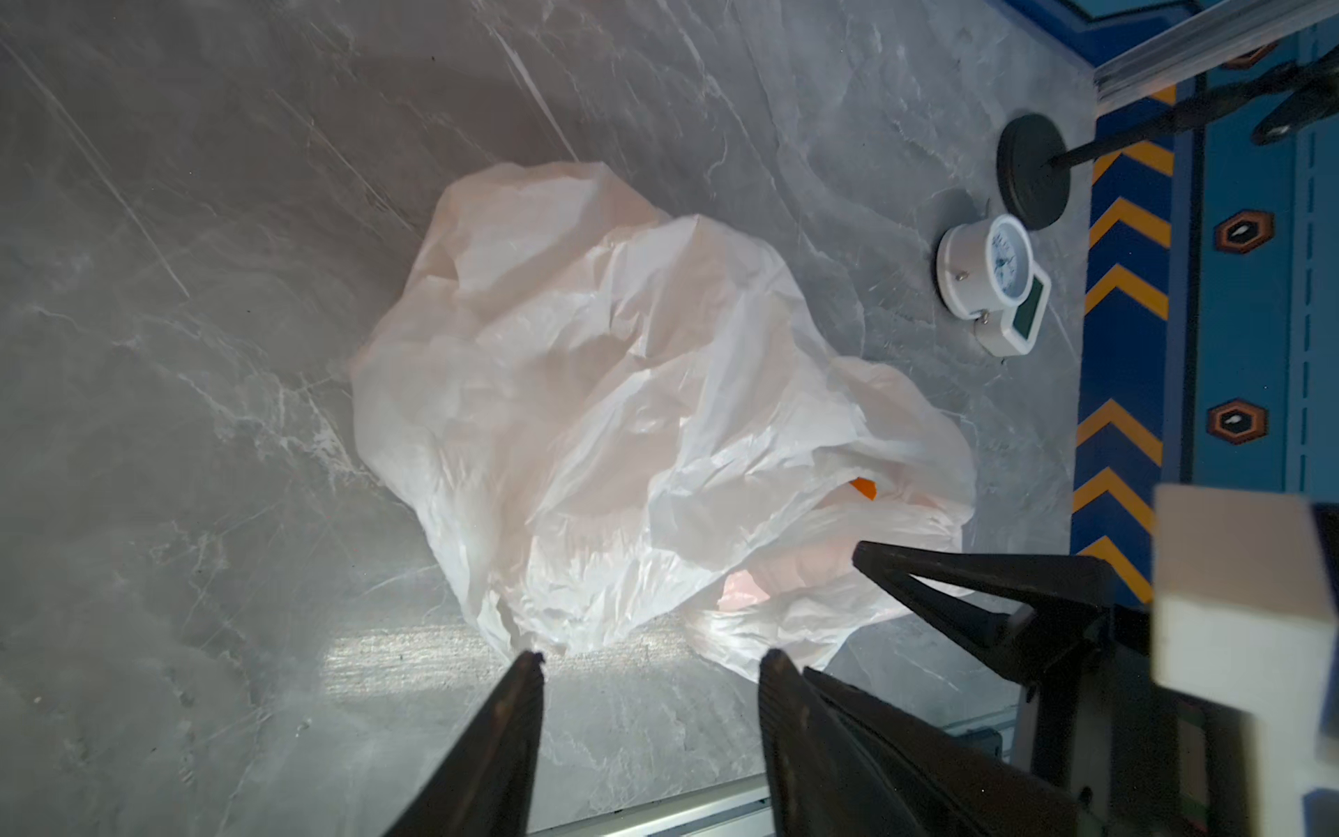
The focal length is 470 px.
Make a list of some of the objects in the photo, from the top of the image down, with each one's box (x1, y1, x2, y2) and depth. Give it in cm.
black round base stand: [997, 113, 1071, 231]; 50.1 cm
white plastic bag: [352, 164, 974, 655]; 15.7 cm
white digital timer: [936, 214, 1051, 356]; 41.8 cm
white round clock: [937, 214, 1034, 319]; 41.7 cm

